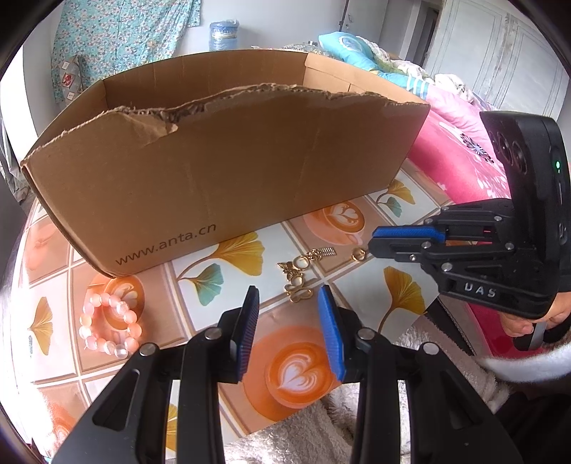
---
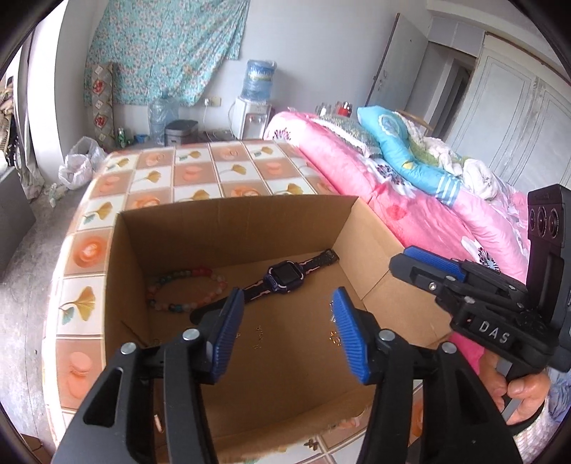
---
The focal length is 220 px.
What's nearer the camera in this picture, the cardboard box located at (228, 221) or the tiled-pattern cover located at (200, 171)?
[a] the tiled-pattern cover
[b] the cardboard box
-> b
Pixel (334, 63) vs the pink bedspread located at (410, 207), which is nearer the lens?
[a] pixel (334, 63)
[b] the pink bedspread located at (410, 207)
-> b
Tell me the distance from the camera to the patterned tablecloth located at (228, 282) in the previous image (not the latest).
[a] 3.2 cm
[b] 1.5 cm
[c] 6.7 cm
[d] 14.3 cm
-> d
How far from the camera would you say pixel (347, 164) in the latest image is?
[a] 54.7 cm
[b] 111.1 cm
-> a
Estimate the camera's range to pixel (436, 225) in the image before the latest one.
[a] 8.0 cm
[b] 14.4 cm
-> b
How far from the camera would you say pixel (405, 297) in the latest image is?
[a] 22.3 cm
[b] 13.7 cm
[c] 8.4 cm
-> a
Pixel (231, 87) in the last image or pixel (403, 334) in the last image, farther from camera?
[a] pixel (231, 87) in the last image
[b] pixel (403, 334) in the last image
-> a
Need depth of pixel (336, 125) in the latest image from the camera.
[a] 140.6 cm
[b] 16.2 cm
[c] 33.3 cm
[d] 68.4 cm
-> d
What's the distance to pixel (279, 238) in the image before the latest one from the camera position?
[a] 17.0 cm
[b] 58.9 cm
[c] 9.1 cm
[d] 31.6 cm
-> a
